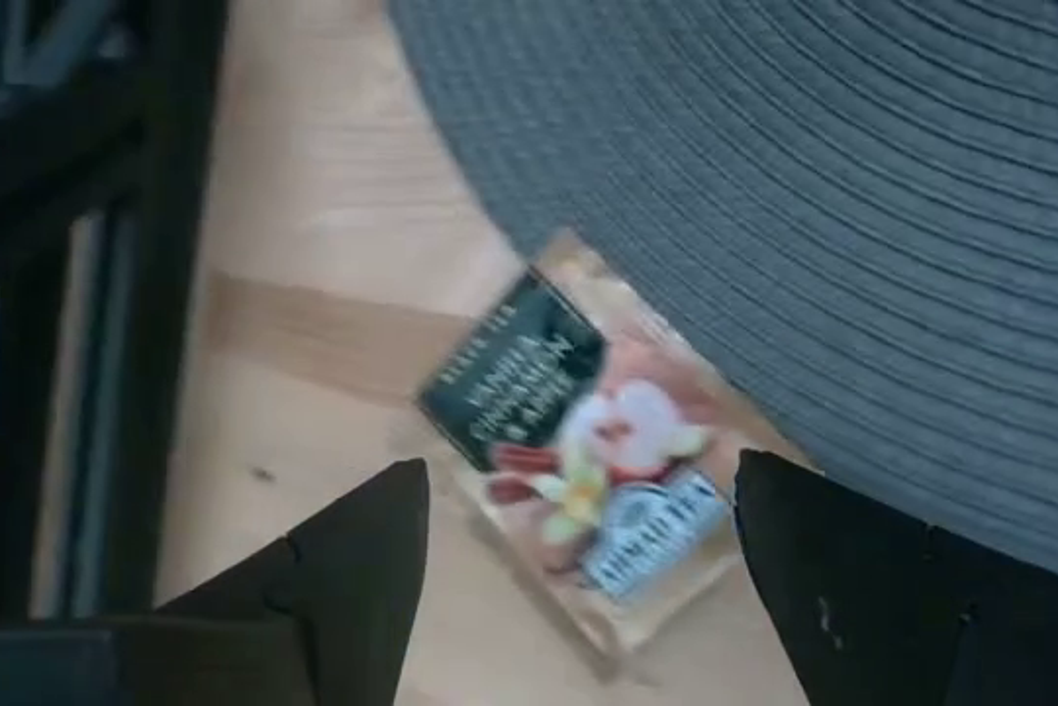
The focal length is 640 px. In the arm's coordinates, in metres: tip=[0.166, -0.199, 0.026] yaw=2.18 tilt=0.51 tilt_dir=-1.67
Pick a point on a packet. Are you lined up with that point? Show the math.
Packet: at (600, 428)
Spot straight below the gripper: (628, 438)
Error right in the image ≈ -0.007 m
Error up in the image ≈ 0.002 m
Image right, in the arm's axes = (cos(yaw), sin(yaw)) = (cos(2.18), sin(2.18)) = (-0.572, 0.820)
Image up, in the arm's axes = (-sin(yaw), cos(yaw)) = (-0.820, -0.572)
Move = error right × image right + error up × image up = -0.007 × (-0.572, 0.820) + 0.002 × (-0.820, -0.572) = (0.002, -0.007) m
Target = tip + move = (0.166, -0.199) + (0.002, -0.007) = (0.168, -0.206) m
Distance to move = √(0.002² + (-0.007)²) = 0.007 m
Lined up (within 0.02 m)? 0.007 < 0.02, so yes
